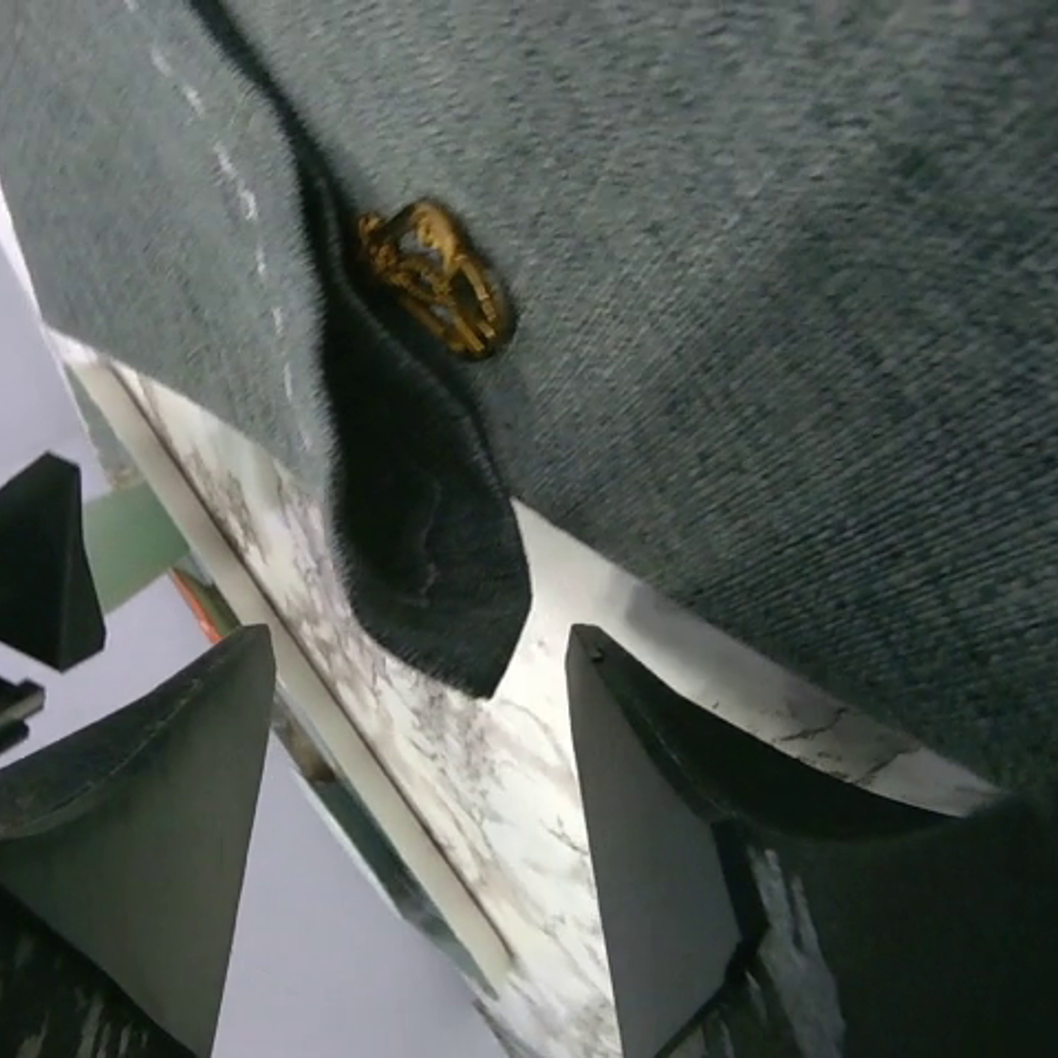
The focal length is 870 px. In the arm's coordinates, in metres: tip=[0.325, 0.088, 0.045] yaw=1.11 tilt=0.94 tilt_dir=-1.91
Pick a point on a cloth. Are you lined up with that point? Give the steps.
Cloth: at (823, 254)
Going straight down, the gripper lands at: (560, 554)
Gap right in the picture ≈ 0.027 m
Gap up in the picture ≈ 0.084 m
Picture right, in the arm's axes = (cos(yaw), sin(yaw)) = (cos(1.11), sin(1.11)) = (0.445, 0.896)
Picture up, in the arm's axes = (-sin(yaw), cos(yaw)) = (-0.896, 0.445)
Move = gap right * picture right + gap up * picture up = 0.027 * (0.445, 0.896) + 0.084 * (-0.896, 0.445) = (-0.063, 0.062) m
New position = tip + move = (0.325, 0.088) + (-0.063, 0.062) = (0.262, 0.150) m
Distance to move = sqrt((-0.063)^2 + 0.062^2) = 0.088 m
Lined up (within 0.02 m)? 0.088 >= 0.02, so no
